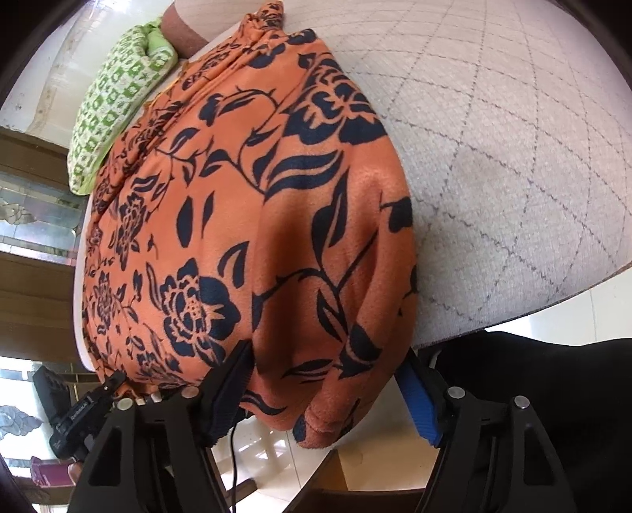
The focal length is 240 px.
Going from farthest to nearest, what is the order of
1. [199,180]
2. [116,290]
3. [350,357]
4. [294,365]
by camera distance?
[116,290]
[199,180]
[294,365]
[350,357]

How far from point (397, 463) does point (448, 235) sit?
21.44 inches

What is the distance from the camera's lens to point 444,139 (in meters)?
0.081

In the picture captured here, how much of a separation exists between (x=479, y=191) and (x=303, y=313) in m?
0.088

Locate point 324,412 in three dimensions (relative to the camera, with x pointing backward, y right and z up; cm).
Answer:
(-8.2, 0.2, -5.1)

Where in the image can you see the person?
[553,395]

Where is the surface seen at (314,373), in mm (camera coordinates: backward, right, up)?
(-110, -3, -46)

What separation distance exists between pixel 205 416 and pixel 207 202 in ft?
0.349

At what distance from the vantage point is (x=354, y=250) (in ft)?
0.284

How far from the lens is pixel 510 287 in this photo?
7.7cm

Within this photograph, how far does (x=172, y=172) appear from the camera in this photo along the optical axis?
14.7 cm

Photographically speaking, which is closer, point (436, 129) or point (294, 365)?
point (436, 129)

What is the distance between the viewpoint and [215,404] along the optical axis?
69 millimetres

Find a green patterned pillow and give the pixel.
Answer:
(115, 99)

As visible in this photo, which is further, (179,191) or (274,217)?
(179,191)

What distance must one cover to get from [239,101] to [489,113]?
142mm

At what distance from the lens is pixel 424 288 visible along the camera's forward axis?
0.092 metres

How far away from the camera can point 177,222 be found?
0.448 ft

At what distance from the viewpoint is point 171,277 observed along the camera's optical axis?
0.137 meters
